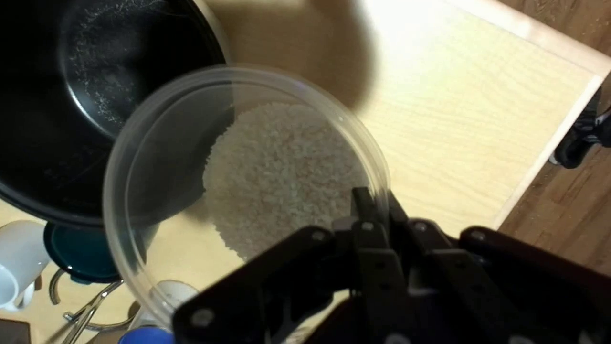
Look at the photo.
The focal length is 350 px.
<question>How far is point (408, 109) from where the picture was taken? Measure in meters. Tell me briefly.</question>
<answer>Around 0.436 m.</answer>
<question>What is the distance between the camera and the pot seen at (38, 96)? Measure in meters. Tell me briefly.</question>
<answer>Around 0.368 m.</answer>
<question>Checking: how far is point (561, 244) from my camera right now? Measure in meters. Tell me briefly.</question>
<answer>I'd say 1.655 m.</answer>
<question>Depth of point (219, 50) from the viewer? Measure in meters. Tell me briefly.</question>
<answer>Somewhere near 0.265 m.</answer>
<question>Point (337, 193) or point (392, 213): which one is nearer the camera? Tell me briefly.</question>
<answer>The nearer one is point (392, 213).</answer>
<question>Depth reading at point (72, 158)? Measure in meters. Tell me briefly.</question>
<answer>Somewhere near 0.377 m.</answer>
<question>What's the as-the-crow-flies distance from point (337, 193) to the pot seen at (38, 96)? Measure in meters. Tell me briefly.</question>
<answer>My estimate is 0.359 m.</answer>
